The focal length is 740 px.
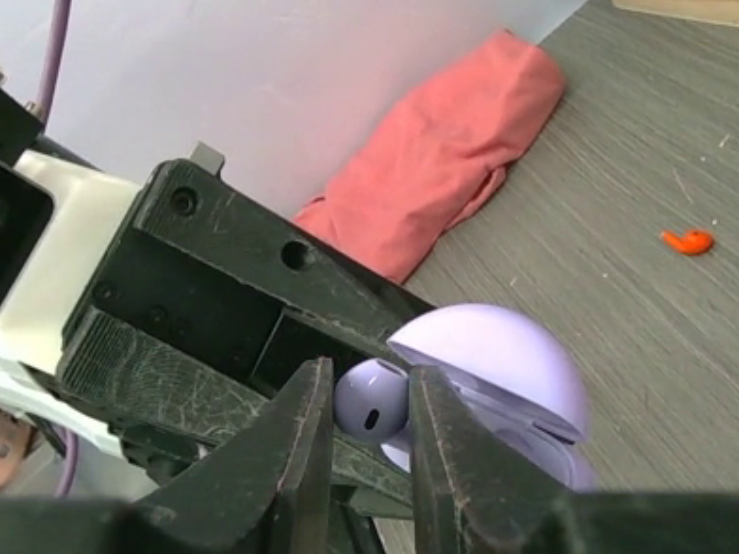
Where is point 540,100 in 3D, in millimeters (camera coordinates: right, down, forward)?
(135, -139, 585)

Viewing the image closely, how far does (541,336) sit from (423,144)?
492 mm

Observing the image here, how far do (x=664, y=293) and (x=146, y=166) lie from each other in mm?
484

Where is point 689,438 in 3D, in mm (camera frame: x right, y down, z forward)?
(168, 85, 384)

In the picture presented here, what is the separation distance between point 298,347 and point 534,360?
3.62 inches

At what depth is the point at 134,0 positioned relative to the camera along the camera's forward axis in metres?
0.623

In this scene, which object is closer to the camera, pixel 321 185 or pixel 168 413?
pixel 168 413

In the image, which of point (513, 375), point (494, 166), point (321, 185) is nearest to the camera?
point (513, 375)

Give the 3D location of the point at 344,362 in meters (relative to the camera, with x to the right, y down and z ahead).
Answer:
(-0.007, 0.026, 0.220)

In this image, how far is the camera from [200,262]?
20.6 cm

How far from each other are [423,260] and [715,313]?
0.791 ft

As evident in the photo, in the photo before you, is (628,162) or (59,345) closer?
(59,345)

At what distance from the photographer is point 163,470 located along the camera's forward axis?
0.423m

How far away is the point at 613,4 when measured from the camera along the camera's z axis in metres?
0.630

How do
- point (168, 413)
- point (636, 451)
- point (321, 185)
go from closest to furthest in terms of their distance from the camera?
1. point (168, 413)
2. point (636, 451)
3. point (321, 185)

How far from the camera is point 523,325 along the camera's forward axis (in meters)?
0.146

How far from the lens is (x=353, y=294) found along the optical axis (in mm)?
188

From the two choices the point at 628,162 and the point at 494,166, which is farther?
the point at 494,166

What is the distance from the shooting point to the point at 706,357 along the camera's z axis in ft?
1.323

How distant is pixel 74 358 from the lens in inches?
7.29

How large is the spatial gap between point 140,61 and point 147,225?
51.3 cm

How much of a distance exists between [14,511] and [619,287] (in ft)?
1.527

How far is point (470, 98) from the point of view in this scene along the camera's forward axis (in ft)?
2.024
